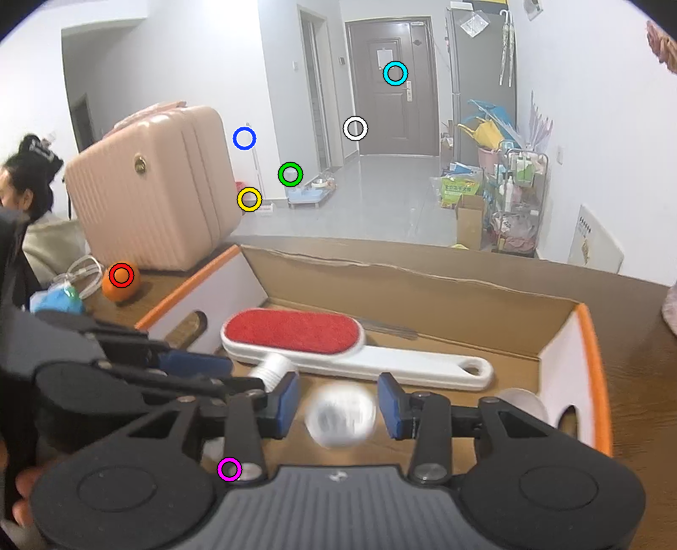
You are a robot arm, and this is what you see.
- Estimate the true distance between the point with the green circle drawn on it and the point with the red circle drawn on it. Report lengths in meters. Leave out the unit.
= 2.56
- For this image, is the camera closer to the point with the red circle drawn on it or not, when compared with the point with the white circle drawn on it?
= yes
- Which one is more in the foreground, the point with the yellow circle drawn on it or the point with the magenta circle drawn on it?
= point with the magenta circle drawn on it
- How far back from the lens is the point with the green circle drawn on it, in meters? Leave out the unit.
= 2.65
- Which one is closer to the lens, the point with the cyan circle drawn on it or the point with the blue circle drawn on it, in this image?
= point with the blue circle drawn on it
